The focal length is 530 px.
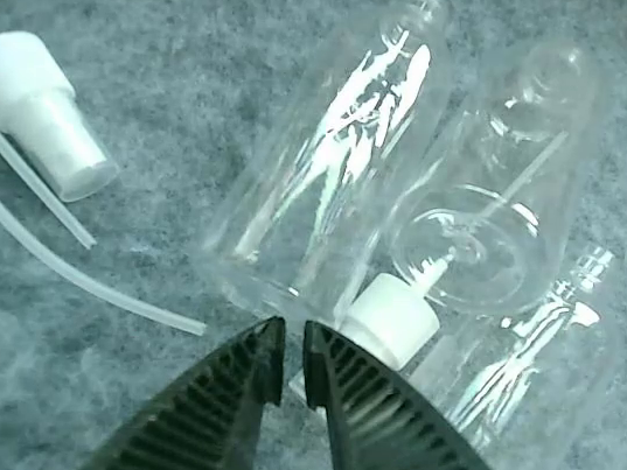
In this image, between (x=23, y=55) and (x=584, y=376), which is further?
(x=584, y=376)

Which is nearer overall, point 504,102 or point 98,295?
point 98,295

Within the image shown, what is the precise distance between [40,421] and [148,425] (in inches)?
2.09

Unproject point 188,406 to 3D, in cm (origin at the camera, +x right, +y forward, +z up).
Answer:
(-2.2, 9.4, -3.0)

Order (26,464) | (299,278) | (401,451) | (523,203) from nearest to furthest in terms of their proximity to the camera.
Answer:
(401,451) → (26,464) → (299,278) → (523,203)

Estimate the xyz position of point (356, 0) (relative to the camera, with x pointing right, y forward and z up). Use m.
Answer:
(0.015, 0.183, 0.081)

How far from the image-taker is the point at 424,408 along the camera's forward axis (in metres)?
0.093

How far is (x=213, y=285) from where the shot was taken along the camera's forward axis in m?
0.144

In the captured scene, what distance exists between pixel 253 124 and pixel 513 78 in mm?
98

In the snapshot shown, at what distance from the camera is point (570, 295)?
16.9 centimetres

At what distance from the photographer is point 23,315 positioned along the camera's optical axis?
13.0 cm

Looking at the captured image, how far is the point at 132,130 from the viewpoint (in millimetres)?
151

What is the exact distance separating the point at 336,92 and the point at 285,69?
0.059 feet

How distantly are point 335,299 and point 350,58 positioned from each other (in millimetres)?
81

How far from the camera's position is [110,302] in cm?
13.6

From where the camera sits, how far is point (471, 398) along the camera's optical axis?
0.152 metres

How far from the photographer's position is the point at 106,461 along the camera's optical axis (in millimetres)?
81

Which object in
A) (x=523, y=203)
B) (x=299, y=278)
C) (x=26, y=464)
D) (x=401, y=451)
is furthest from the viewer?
(x=523, y=203)

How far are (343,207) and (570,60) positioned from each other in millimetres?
116

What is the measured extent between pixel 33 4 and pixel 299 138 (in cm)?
8.5

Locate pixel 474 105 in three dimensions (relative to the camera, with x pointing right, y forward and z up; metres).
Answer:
(0.056, 0.182, 0.045)

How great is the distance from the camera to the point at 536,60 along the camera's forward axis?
196 millimetres

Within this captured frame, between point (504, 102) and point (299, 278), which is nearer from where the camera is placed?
point (299, 278)
